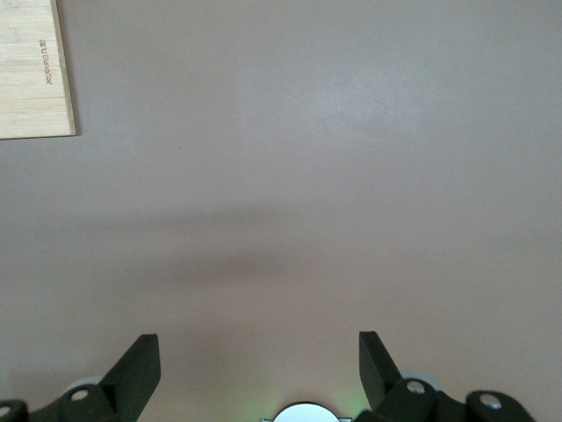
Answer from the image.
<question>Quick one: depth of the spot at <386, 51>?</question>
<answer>55.1 centimeters</answer>
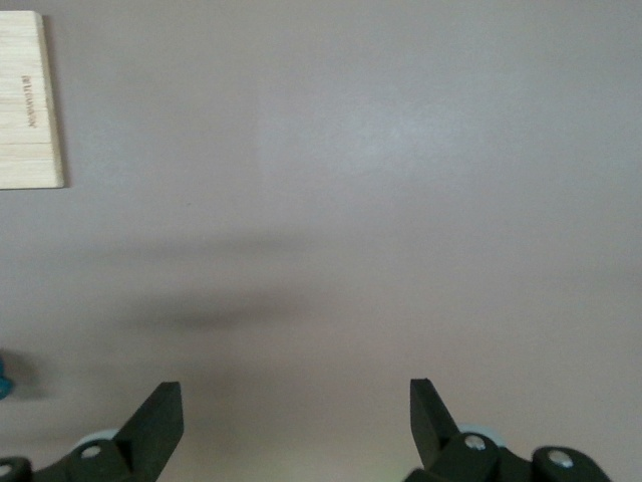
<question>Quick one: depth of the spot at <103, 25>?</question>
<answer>53.7 centimeters</answer>
